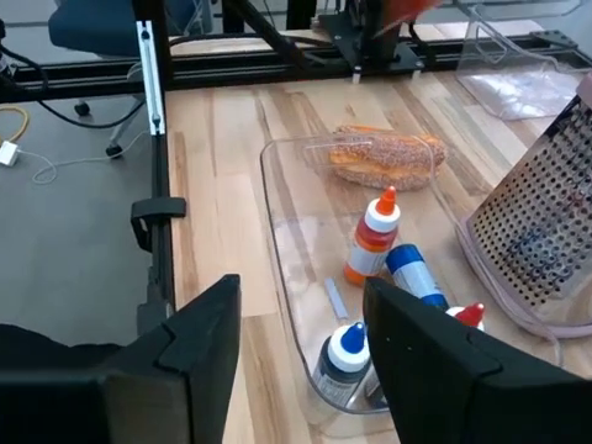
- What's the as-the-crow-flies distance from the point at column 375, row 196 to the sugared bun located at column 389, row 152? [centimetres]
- 6 centimetres
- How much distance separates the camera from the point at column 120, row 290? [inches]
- 53 inches
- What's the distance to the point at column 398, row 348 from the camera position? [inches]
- 3 inches
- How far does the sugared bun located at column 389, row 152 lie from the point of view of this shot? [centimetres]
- 47 centimetres
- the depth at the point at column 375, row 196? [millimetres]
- 501 millimetres
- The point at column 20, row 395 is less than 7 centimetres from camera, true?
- yes
